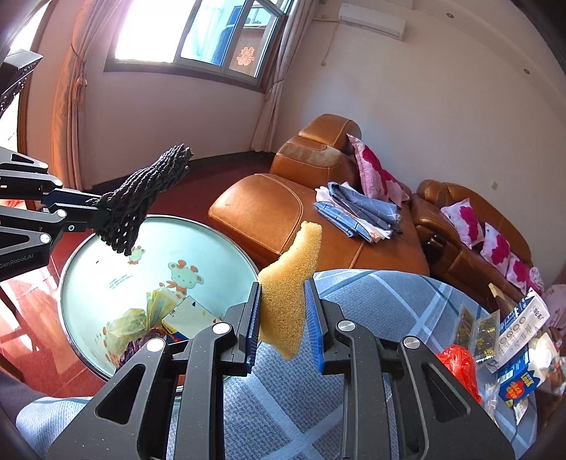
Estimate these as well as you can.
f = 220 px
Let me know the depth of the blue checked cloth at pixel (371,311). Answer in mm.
About 212 mm
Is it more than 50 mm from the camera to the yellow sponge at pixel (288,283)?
Yes
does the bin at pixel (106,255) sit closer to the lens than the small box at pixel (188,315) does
Yes
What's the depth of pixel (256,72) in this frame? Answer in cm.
About 195.9 cm
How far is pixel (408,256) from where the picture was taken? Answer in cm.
About 83.3 cm
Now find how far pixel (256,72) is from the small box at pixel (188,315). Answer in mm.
About 2544 mm
